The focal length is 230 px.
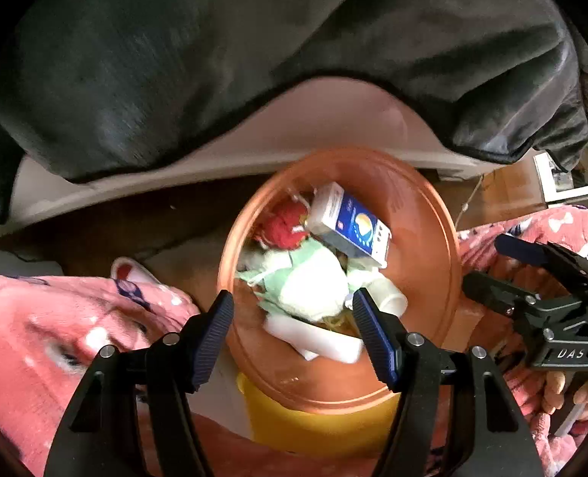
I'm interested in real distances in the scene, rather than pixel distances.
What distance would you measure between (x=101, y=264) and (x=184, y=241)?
0.634 feet

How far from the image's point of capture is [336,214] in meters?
0.233

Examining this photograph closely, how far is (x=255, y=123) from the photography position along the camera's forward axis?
0.630 ft

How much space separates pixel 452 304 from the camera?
0.661 feet

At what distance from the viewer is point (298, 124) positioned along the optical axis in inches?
8.05

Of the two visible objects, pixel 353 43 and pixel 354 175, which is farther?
pixel 354 175

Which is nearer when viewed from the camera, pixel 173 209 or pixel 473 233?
pixel 473 233

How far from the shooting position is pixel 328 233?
0.238 metres

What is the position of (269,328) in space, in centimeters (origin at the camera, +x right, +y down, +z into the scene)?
(-2.5, 9.2, 22.8)

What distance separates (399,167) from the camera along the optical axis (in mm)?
192

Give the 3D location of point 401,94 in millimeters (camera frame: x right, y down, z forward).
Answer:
(81, -109, 139)

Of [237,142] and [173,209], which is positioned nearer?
[237,142]

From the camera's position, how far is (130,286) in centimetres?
21.9

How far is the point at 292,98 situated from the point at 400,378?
0.188 m

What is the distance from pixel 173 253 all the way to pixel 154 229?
0.060m

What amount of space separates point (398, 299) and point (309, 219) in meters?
0.149

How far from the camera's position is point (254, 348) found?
18.1 cm

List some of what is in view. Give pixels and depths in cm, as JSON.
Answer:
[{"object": "pale green soft toy", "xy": [308, 283], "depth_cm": 24.8}, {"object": "blue-and-white medicine box", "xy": [350, 226], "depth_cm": 24.4}, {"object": "white tube", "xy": [316, 338], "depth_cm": 21.9}, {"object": "orange bin", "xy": [426, 233], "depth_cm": 23.8}]
